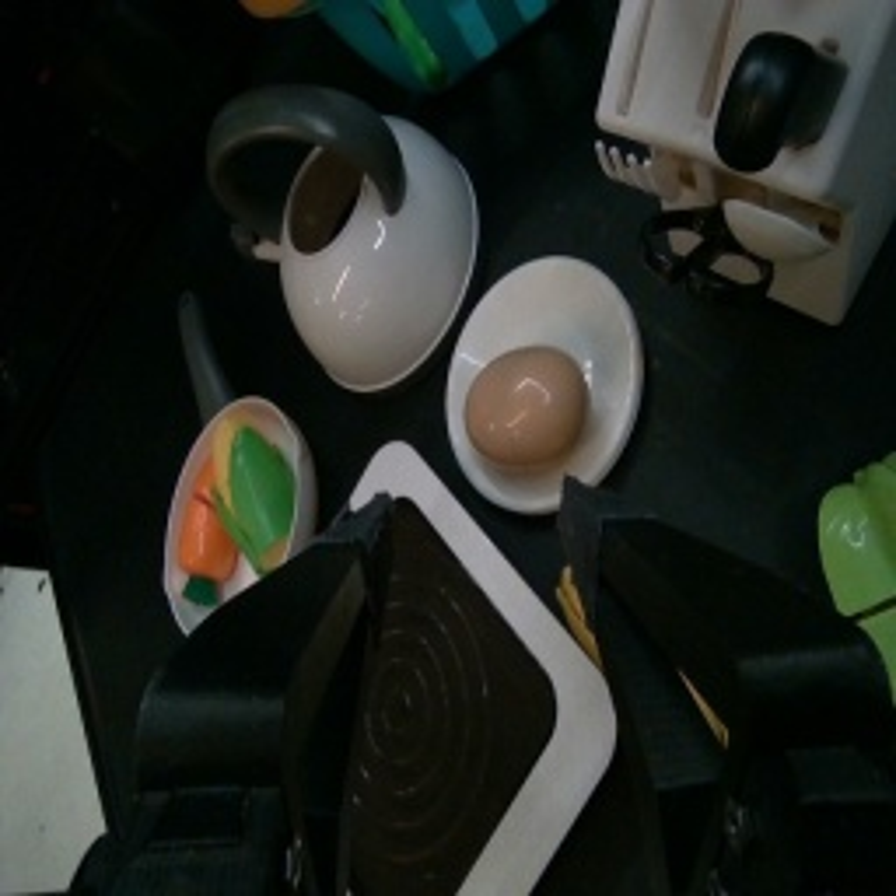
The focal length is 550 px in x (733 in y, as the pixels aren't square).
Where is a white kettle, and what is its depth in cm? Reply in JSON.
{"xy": [376, 239], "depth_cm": 27.6}
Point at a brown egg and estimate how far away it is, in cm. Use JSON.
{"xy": [523, 407], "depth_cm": 23.9}
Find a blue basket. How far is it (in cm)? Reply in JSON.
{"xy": [421, 43], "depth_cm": 31.5}
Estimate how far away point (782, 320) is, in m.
0.223
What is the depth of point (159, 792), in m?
0.070
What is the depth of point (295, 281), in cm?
30.0
